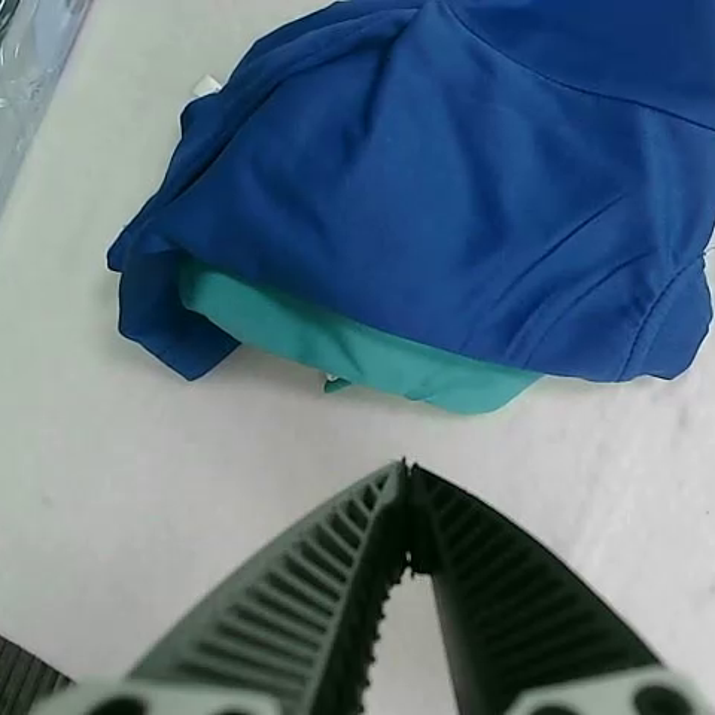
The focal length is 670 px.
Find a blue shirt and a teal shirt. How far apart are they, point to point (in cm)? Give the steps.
Blue shirt: at (477, 192), depth ≈ 26.0 cm
Teal shirt: at (401, 367), depth ≈ 27.5 cm
Difference in the image plane ≈ 7.4 cm
Depth difference = 27.5 - 26.0 = 1.5 cm
Total distance = √(difference in the image plane² + depth difference²) = √(7.4² + 1.5²) = 7.6 cm
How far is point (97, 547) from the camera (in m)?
0.331
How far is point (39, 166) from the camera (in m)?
0.373
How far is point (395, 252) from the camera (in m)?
0.255
